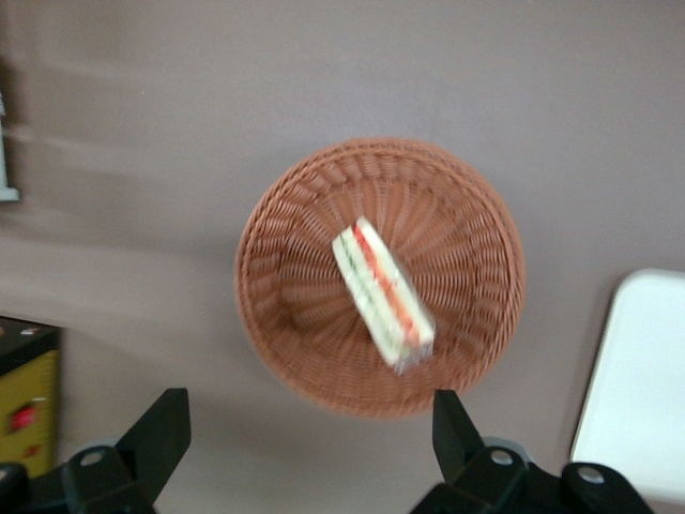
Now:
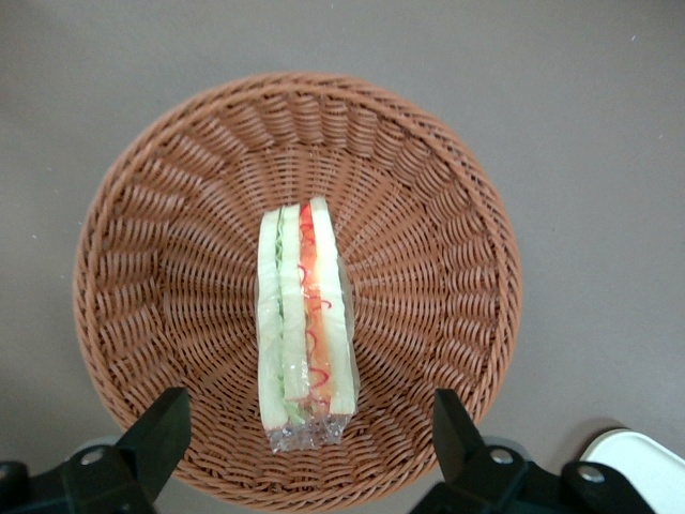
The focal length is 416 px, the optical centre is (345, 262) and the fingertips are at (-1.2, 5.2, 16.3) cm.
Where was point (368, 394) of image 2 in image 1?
[445, 323]
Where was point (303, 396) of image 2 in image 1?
[403, 340]
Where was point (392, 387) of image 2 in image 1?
[458, 313]
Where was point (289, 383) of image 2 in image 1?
[392, 337]
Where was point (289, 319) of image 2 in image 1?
[377, 302]
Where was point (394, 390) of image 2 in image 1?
[460, 314]
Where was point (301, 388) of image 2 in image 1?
[400, 336]
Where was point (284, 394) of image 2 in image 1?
[392, 343]
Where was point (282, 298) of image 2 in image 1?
[367, 291]
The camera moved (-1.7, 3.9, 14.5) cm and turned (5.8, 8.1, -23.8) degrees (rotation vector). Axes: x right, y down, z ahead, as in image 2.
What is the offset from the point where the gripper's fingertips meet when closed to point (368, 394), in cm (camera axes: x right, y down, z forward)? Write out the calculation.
In image 1: (445, 323)
Lens distortion: small
With the camera's turn undone = (445, 323) rotated by (-5.8, -8.1, 23.8) degrees = (346, 388)
Shift in x = 346 - 368 = -22 px
Pixels from centre = 346 - 345 = 1 px
Depth = (focal length · move right - pixels from centre · move ahead) / shift = (416 · (-1.7) - 1 · 14.5) / (-22) = (-707.2 - 14.5) / (-22) = -721.7 / (-22) = 32.8 cm
Right of the camera = (x - centre x) · depth / focal length = (368 - 345) · 32.8 / 416 = 1.8 cm
Down from the camera = (y - centre y) · depth / focal length = (394 - 262) · 32.8 / 416 = 10.4 cm
From the fingertips = (right, down, depth) - fingertips = (1.8, 10.4, 32.8) - (-1.2, 5.2, 16.3) = (3.0, 5.2, 16.5) cm
Between the fingers? no
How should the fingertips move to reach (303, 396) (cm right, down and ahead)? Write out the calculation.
In image 1: (403, 340)
Lens distortion: small
With the camera's turn undone = (403, 340) rotated by (-5.8, -8.1, 23.8) degrees = (300, 388)
Shift in y = 388 - 396 = -8 px, too small to triangulate
Depth by eye ≈ 20.6 cm
Right of the camera = (x - centre x) · depth / focal length = (303 - 345) · 20.6 / 416 = -2.1 cm
Down from the camera = (y - centre y) · depth / focal length = (396 - 262) · 20.6 / 416 = 6.6 cm
From the fingertips = (right, down, depth) - fingertips = (-2.1, 6.6, 20.6) - (-1.2, 5.2, 16.3) = (-0.9, 1.4, 4.3) cm
Between the fingers? no
